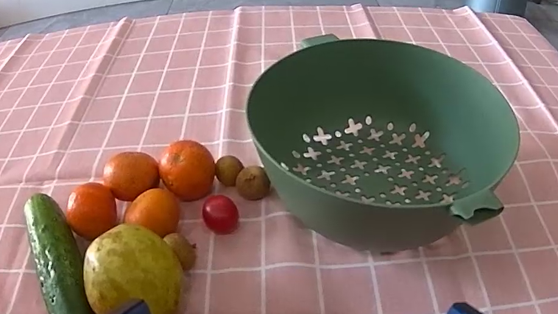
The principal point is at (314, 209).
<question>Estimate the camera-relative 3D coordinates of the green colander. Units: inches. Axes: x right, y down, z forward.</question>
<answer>(3.0, -1.9, 16.1)</answer>
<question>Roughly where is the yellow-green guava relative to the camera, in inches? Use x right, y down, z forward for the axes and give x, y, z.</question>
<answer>(-3.8, 1.8, 9.8)</answer>
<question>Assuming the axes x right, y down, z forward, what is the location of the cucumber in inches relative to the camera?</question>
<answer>(-6.4, 1.8, 10.7)</answer>
